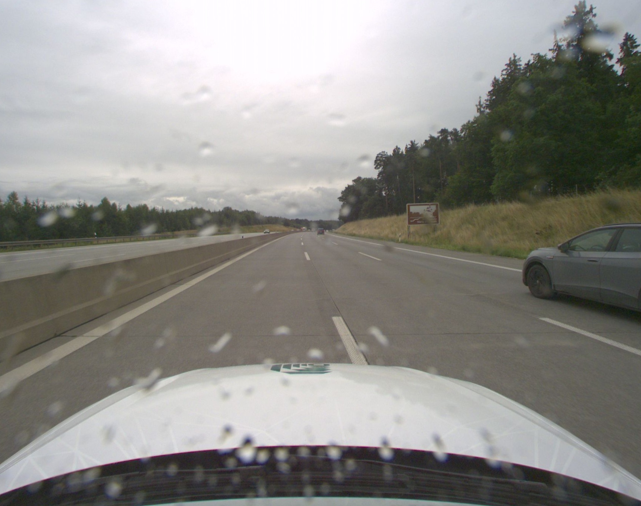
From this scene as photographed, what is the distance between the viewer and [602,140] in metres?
38.9

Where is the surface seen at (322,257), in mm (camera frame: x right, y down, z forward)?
(50, 194, 19214)

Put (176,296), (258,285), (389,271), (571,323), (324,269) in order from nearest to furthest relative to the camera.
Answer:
(571,323)
(176,296)
(258,285)
(389,271)
(324,269)

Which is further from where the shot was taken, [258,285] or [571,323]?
[258,285]

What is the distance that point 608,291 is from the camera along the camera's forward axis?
6.56m

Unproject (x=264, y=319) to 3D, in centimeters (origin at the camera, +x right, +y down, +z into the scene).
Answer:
(-97, 109, 608)

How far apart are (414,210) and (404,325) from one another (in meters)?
36.6

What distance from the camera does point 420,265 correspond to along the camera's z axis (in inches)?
584

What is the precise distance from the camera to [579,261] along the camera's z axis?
708 centimetres

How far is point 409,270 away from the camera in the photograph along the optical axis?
13.1 metres

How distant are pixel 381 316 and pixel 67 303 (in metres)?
5.12

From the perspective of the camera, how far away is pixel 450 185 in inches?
2640

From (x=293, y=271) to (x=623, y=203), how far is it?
65.1 ft

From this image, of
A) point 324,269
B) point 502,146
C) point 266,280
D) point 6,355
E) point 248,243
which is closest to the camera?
point 6,355

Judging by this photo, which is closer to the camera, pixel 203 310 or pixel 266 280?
pixel 203 310

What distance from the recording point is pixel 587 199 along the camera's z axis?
24556mm

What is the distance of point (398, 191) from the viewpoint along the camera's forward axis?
41.0m

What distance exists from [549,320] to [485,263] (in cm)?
1009

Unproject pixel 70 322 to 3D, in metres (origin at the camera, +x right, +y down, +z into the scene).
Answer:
(-3.90, 1.07, 5.44)

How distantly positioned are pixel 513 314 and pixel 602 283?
5.29 feet

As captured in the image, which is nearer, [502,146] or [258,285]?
[258,285]

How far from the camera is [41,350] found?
175 inches

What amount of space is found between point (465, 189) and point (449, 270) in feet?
175
